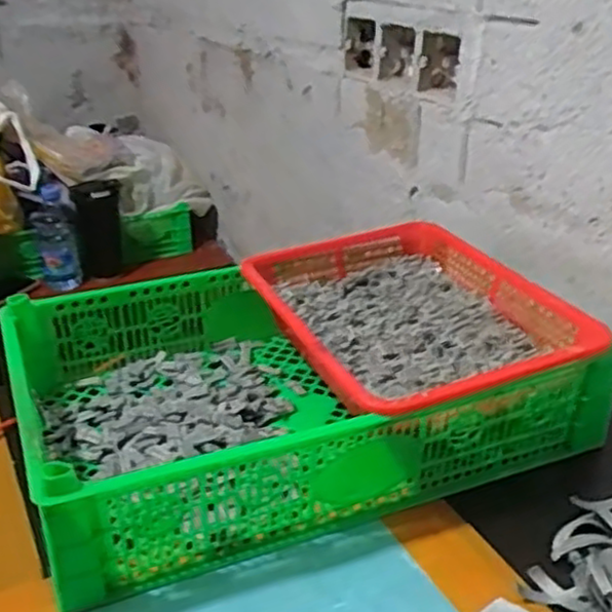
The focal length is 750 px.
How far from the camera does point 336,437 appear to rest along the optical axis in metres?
0.531

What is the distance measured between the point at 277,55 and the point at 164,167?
1.362 feet

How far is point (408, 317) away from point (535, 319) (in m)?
0.120

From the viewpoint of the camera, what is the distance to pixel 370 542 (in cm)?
55.7

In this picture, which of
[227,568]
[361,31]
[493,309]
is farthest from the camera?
[361,31]

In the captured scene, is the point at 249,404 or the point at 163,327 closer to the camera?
the point at 249,404

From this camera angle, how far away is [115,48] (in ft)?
5.890

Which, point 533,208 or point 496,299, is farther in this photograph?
point 533,208

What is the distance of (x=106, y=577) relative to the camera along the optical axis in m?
0.500

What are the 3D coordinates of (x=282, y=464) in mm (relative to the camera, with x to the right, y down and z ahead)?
(-16, 112, 530)

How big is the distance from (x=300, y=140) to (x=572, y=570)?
2.834 ft

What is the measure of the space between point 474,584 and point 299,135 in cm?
86.2

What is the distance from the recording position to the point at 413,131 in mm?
957

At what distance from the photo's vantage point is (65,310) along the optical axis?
692 mm

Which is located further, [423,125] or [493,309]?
[423,125]

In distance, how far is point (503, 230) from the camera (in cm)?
83.6

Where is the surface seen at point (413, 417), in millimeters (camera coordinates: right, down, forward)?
(79, 82, 552)

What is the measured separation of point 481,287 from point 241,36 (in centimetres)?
75.5

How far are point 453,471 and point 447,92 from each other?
0.506 meters

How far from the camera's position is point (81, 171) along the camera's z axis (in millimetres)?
1398

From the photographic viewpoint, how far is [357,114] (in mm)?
1052

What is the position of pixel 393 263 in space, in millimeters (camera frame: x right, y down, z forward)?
(94, -45, 806)

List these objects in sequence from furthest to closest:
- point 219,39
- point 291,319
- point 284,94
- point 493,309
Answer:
point 219,39 → point 284,94 → point 493,309 → point 291,319
